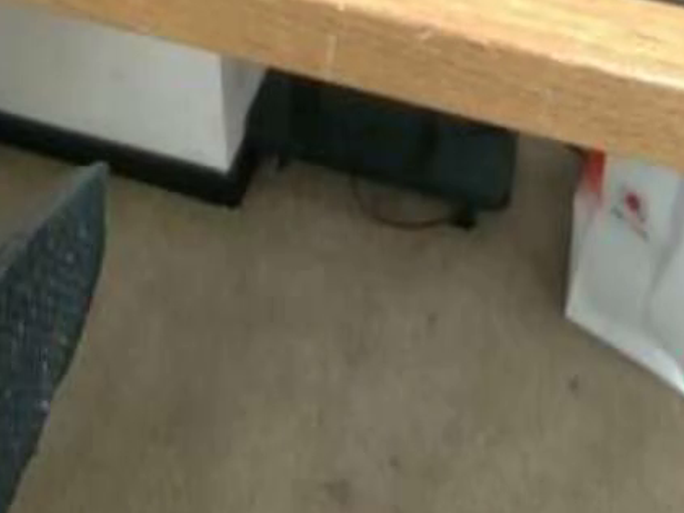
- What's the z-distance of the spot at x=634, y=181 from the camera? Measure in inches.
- 40.0 in.
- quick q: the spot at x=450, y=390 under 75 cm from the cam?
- No.
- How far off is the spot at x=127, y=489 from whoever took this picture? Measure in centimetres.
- 101.1 cm.
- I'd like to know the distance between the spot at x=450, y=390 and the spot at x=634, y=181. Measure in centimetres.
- 32.5 cm.
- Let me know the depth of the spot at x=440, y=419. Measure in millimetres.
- 1082 mm.
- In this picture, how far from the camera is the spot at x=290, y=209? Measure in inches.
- 50.4 in.
